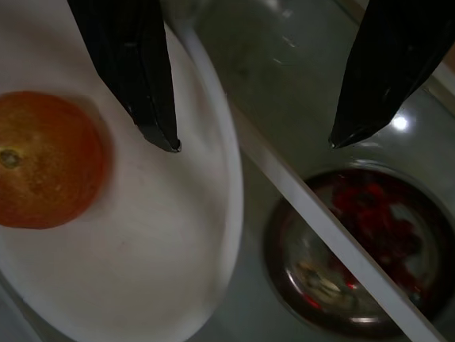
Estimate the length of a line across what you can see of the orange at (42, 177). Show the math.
Physical size ≈ 6.3 cm
Endpoints: (42, 94), (42, 228)
Apparent size = 228 - 94 = 134 px
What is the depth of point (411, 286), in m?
0.308
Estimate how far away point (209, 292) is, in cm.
11.6
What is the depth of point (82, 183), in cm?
15.0
